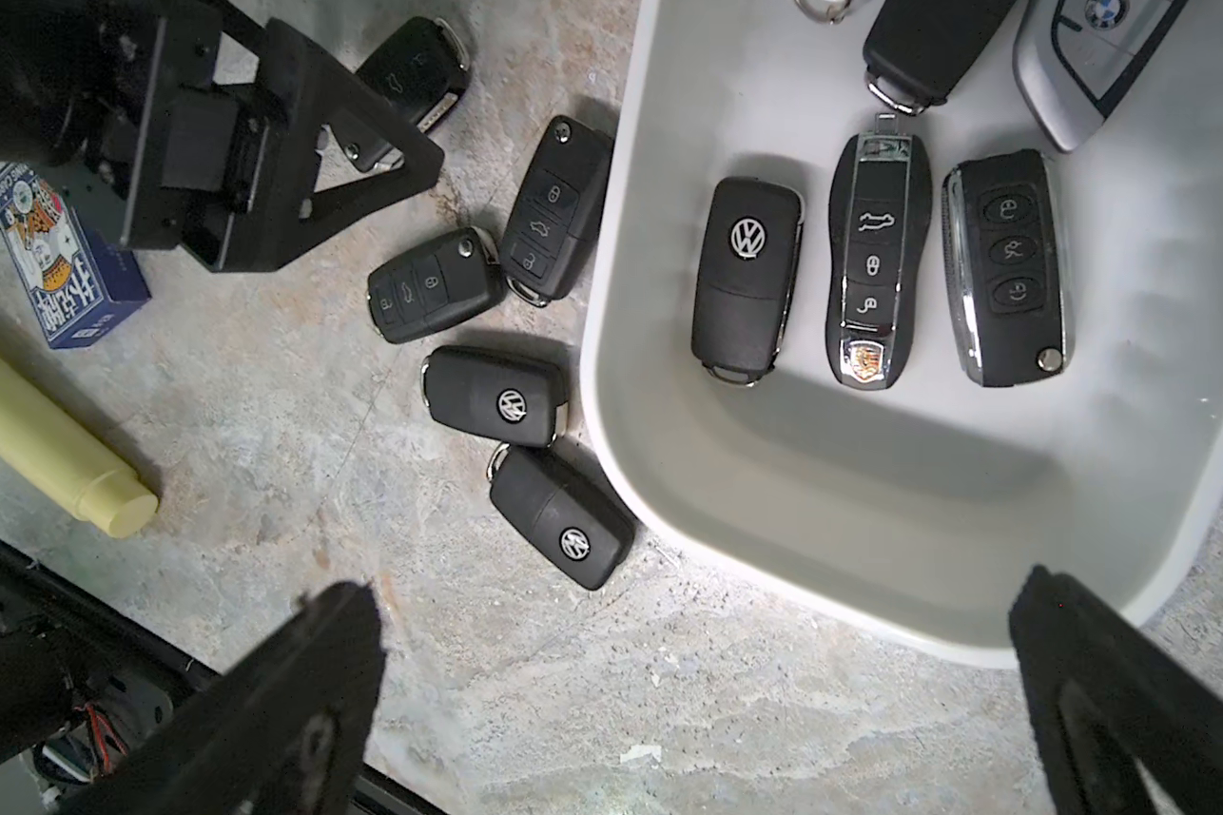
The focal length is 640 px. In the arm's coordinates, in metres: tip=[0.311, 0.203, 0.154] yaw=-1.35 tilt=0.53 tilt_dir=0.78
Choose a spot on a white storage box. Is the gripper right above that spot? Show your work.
White storage box: at (901, 592)
Going straight down, the gripper lands at: (810, 476)
Offset right in the picture: about 0.031 m
Offset up in the picture: about -0.020 m
Picture right, in the arm's axes = (cos(yaw), sin(yaw)) = (cos(-1.35), sin(-1.35)) = (0.219, -0.976)
Picture up, in the arm's axes = (-sin(yaw), cos(yaw)) = (0.976, 0.219)
Move = offset right * picture right + offset up * picture up = 0.031 * (0.219, -0.976) + (-0.020) * (0.976, 0.219) = (-0.013, -0.035) m
Target = tip + move = (0.311, 0.203) + (-0.013, -0.035) = (0.298, 0.168) m
Distance to move = sqrt((-0.013)^2 + (-0.035)^2) = 0.037 m
Lined up (within 0.02 m)? 0.037 >= 0.02, so no
